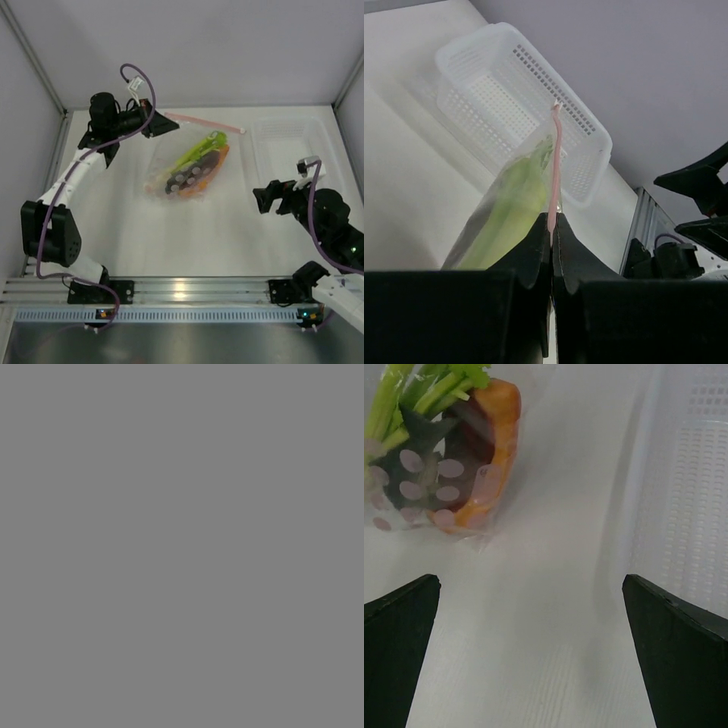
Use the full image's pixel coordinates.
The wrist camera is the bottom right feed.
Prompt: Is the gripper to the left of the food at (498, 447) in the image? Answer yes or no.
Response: No.

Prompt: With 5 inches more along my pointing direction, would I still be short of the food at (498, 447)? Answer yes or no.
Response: Yes.

